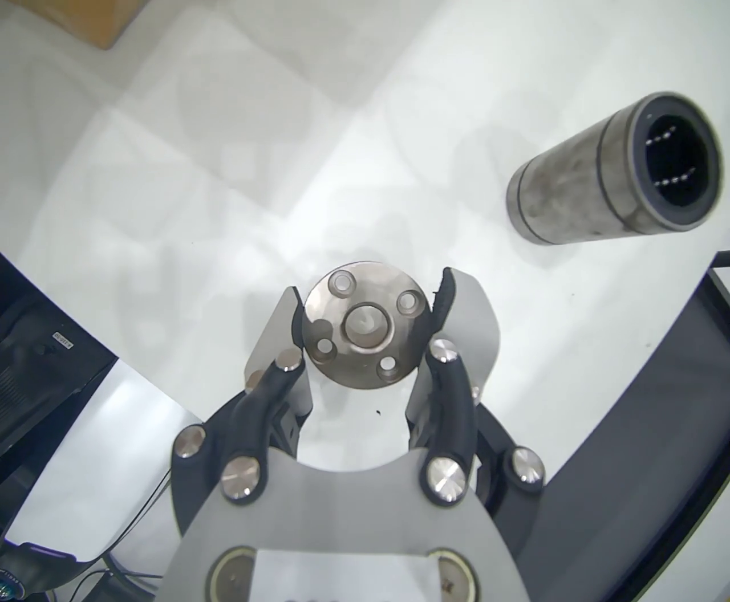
When the round steel flange @ x=365, y=324 and the point at x=560, y=304 are compared by camera distance, the farther is the point at x=560, y=304.
When the point at x=365, y=98 and the bearing sleeve @ x=612, y=167 are compared by camera distance, the farther is the point at x=365, y=98.
When the point at x=611, y=324 and the point at x=360, y=268 are compared by camera distance, the farther is the point at x=611, y=324.
When the point at x=613, y=287 and the point at x=138, y=402 are compared by camera distance, the farther is the point at x=138, y=402.
As the crow flies, the bearing sleeve @ x=612, y=167 to the point at x=613, y=287 is 11cm.
From the viewpoint of this photo, the point at x=113, y=240 is 14cm away.
Measured point to point, the point at x=365, y=98 and the round steel flange @ x=365, y=324 are 12cm apart.
